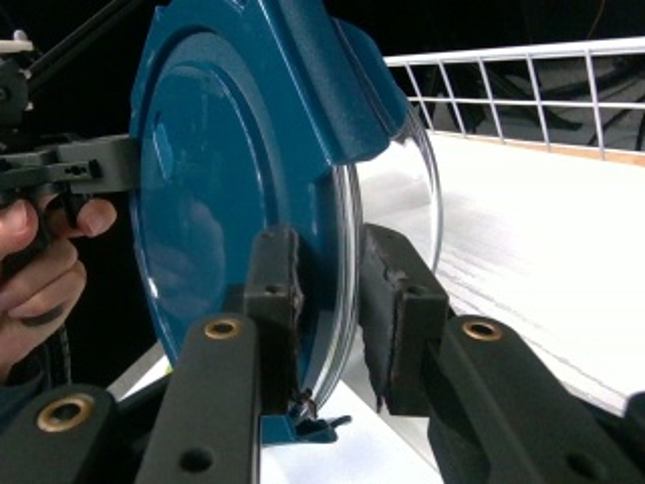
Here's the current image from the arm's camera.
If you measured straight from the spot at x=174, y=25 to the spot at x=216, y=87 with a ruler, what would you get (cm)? 3.8
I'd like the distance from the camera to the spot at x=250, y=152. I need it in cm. 12.5
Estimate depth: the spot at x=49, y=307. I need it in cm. 24.8
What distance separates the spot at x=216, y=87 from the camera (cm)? 14.2
